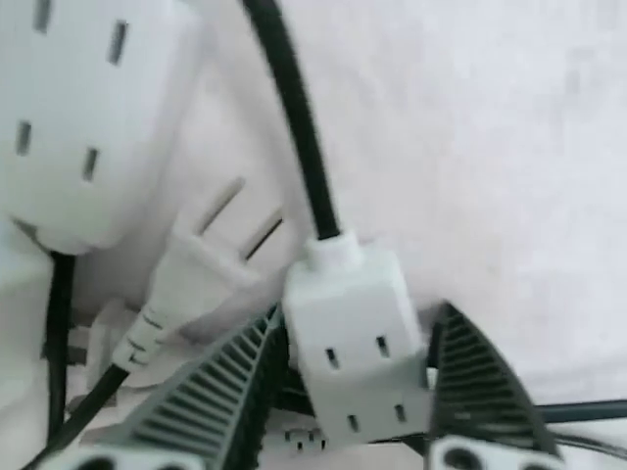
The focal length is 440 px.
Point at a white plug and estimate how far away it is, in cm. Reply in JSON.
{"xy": [354, 328], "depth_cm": 10.5}
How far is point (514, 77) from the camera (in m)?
0.087
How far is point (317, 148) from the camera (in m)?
0.090
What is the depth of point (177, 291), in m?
0.107
